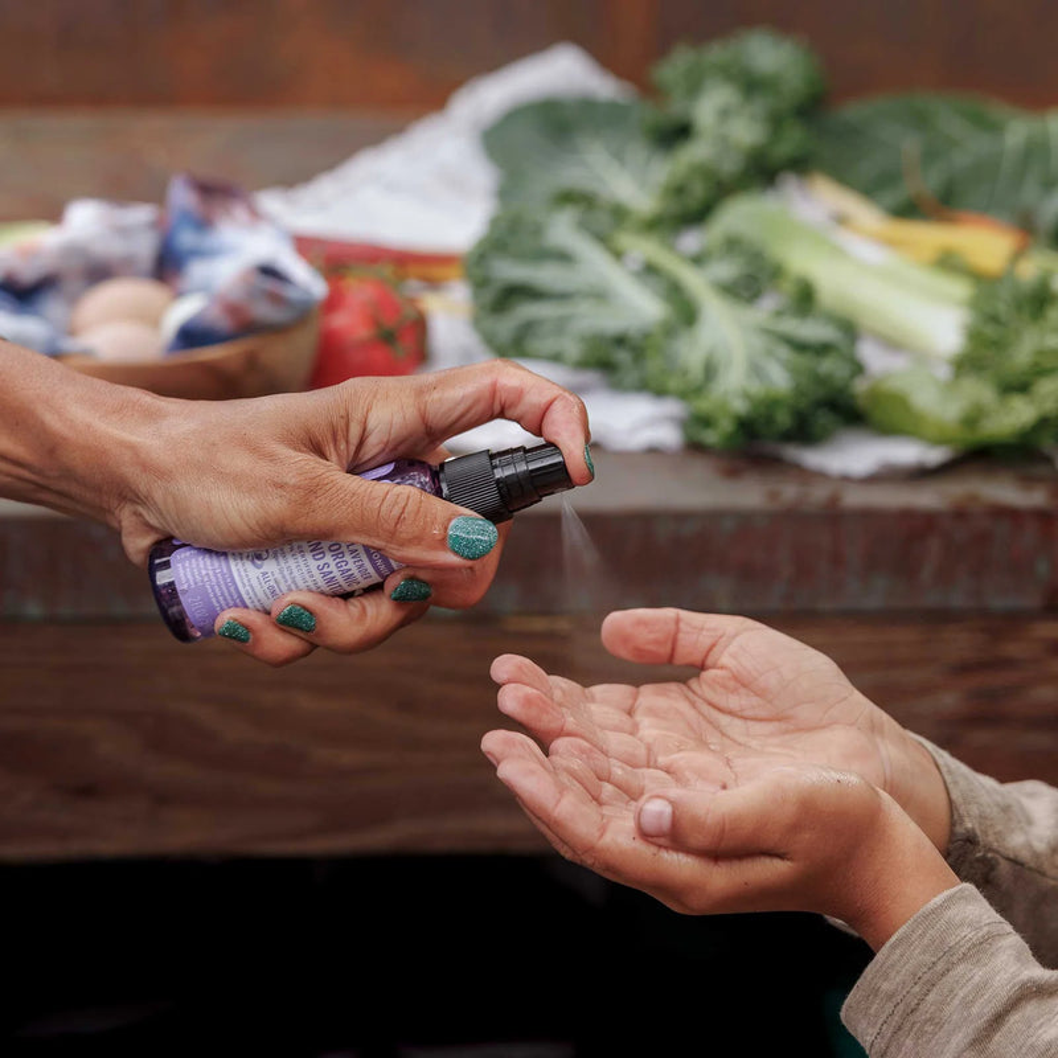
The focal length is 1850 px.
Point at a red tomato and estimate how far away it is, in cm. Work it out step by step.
Location: (366, 331)
Opposite edges: (316, 356), (417, 306)
Apparent size = √((417 - 316)² + (356 - 306)²) = 113 px
True size ≈ 8.6 cm
Depth = focal length · true size / apparent size = 1850 · 8.6 / 113 = 140.8 cm
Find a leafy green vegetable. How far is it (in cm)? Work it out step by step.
Location: (668, 324)
Opposite edges: (470, 255), (851, 390)
Apparent size = √((851 - 470)² + (390 - 255)²) = 404 px
True size ≈ 31.4 cm
Depth = focal length · true size / apparent size = 1850 · 31.4 / 404 = 143.8 cm
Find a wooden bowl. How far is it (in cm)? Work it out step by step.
Location: (220, 365)
Opposite edges: (64, 363), (315, 355)
Apparent size = √((315 - 64)² + (363 - 355)²) = 251 px
True size ≈ 17.0 cm
Depth = focal length · true size / apparent size = 1850 · 17.0 / 251 = 125.3 cm
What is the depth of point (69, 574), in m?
1.25
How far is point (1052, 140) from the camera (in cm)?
184.0
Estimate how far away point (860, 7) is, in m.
1.97
